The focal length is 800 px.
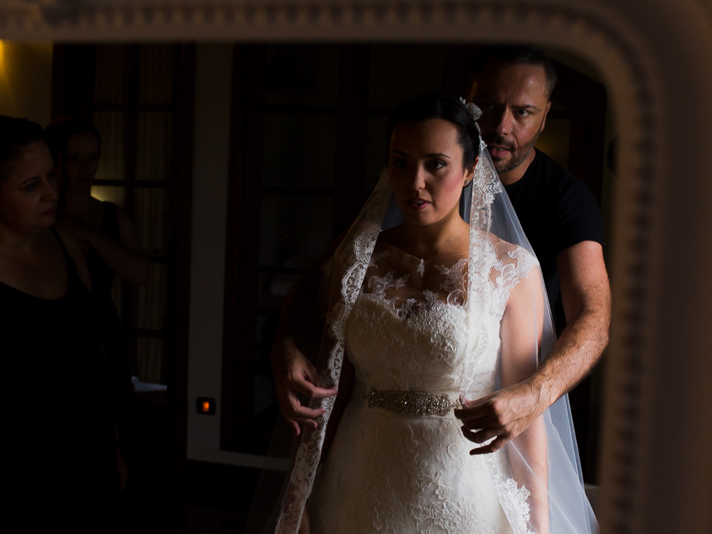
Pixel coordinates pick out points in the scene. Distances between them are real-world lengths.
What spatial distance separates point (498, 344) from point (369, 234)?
377 millimetres

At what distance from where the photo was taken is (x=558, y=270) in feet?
6.15

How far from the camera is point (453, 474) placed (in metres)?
1.65

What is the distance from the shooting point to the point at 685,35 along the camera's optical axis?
1.71 ft

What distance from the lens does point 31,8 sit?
1.97 ft

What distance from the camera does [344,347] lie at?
1790 millimetres

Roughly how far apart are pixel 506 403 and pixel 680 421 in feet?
2.82

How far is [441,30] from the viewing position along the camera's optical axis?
1.85ft

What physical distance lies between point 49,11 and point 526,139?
56.3 inches

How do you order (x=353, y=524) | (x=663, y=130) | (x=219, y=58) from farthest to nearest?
(x=219, y=58) > (x=353, y=524) > (x=663, y=130)

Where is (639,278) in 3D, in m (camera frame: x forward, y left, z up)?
(0.55, -0.19, -0.01)

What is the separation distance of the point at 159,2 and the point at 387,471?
1263 millimetres

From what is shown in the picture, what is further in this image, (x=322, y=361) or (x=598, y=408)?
(x=598, y=408)

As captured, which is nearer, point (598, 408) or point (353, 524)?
point (353, 524)

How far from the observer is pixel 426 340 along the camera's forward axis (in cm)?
167

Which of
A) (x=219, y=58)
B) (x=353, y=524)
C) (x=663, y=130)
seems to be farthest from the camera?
(x=219, y=58)

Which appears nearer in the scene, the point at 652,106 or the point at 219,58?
the point at 652,106

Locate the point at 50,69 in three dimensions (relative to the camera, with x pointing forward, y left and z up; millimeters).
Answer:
(4373, 1698, 1096)

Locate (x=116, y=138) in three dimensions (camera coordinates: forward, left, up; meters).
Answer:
(4.36, 1.32, 0.71)

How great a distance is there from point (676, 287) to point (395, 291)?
1216 millimetres

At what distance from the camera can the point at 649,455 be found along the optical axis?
56 centimetres

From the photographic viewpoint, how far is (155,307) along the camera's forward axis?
445cm

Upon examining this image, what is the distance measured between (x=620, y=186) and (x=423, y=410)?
1184 millimetres
